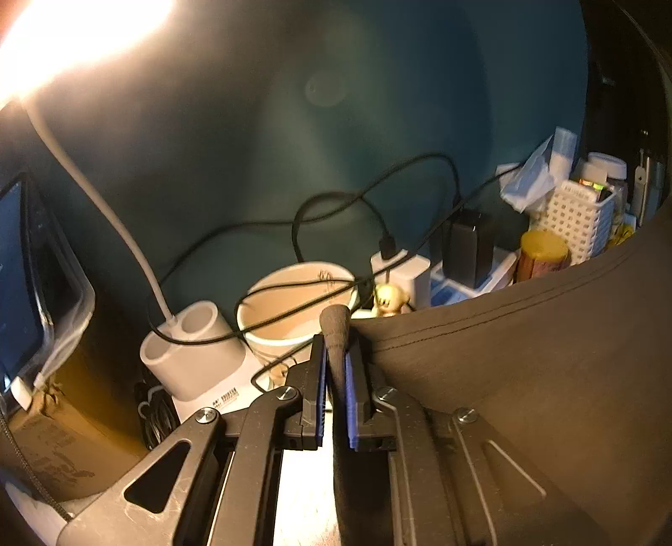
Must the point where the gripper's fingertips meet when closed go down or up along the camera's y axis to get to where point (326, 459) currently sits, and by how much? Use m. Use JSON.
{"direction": "down", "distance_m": 0.097}

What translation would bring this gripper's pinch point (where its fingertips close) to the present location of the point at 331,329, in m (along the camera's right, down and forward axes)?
(-0.001, -0.010, -0.007)

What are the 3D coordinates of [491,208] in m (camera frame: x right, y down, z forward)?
(0.159, -0.071, 0.221)

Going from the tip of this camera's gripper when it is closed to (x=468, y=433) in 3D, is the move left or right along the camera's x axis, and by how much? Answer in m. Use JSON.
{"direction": "right", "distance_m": 0.039}

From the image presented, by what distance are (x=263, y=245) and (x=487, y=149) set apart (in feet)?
0.754

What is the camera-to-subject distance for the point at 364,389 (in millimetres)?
83

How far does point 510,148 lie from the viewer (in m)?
0.194

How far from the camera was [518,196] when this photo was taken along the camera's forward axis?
198 mm

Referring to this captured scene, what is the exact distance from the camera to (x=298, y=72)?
124mm

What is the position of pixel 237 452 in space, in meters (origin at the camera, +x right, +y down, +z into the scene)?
(-0.025, 0.045, 0.052)

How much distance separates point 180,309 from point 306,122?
0.637ft

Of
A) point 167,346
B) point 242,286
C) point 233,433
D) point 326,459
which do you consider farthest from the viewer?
point 242,286

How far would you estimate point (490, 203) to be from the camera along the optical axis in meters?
0.217

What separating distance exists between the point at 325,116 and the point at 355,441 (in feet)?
0.589

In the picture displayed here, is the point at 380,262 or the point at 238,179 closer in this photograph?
the point at 238,179

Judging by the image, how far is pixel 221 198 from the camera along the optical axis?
0.181m

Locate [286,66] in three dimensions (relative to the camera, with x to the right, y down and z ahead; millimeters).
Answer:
(-30, -132, 120)

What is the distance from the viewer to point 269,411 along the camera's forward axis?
7.0 centimetres

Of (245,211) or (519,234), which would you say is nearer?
(245,211)

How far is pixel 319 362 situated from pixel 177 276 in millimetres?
173

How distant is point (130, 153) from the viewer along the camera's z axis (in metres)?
0.118

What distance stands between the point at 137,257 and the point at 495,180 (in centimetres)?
32.0

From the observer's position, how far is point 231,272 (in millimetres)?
222

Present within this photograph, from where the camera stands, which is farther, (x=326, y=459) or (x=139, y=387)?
(x=139, y=387)

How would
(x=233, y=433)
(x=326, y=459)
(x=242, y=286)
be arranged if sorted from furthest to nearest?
(x=242, y=286) > (x=326, y=459) > (x=233, y=433)

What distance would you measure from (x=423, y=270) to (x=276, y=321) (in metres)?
0.112

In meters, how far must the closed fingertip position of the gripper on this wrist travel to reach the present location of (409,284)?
0.079
